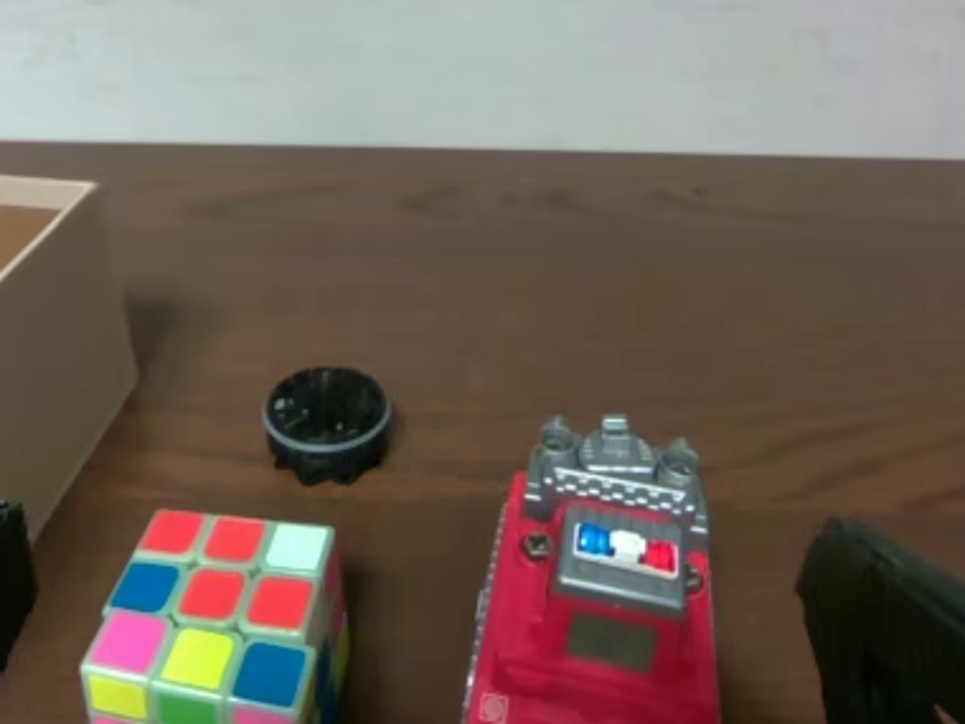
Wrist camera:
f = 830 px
- How far apart are the jaw tips and the colour cube?
- 13.7 centimeters
- What's the left-right, up-down, front-back correction to get the jaws on the red toy fire truck?
- Right by 4.7 centimeters, down by 8.3 centimeters and forward by 7.7 centimeters
- Distance the end effector must still advance to draw even with the small black wheel?
- 21.1 centimeters
- Left/right offset of the small black wheel with respect to the end effector?
- Left by 3.4 centimeters
